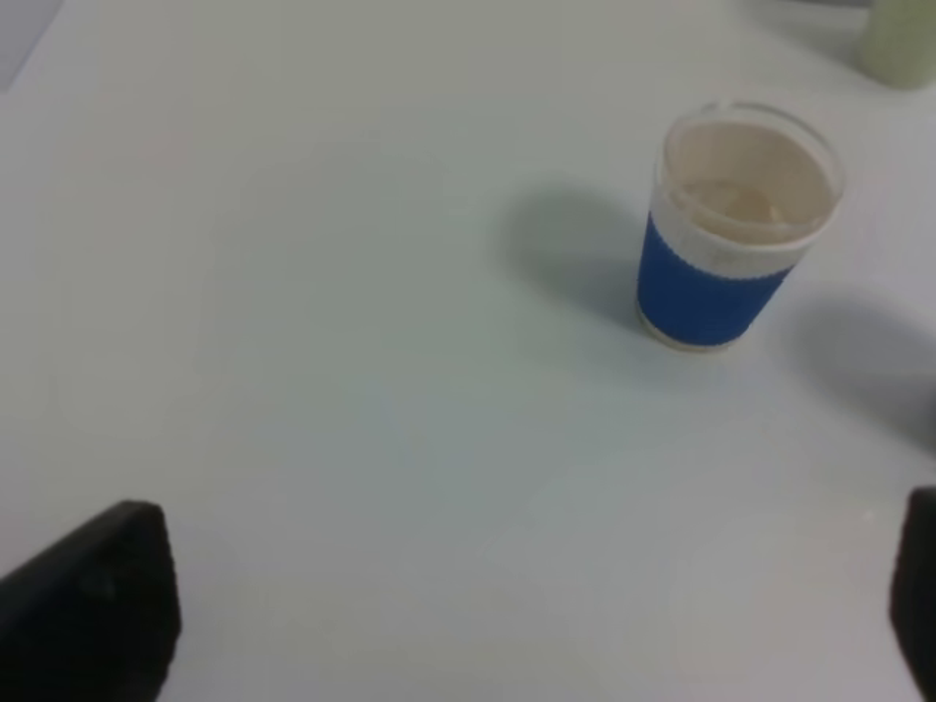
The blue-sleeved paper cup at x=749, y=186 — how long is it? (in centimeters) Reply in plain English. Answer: Lengthwise, the blue-sleeved paper cup at x=749, y=186 comes in at around 10.3 centimetres.
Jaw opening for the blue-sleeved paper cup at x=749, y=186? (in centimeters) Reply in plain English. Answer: To fit around the blue-sleeved paper cup at x=749, y=186, the fingers should spread 6.1 centimetres.
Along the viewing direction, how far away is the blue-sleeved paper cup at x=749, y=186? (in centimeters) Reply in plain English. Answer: The z-distance from the camera to the blue-sleeved paper cup at x=749, y=186 is 35.9 centimetres.
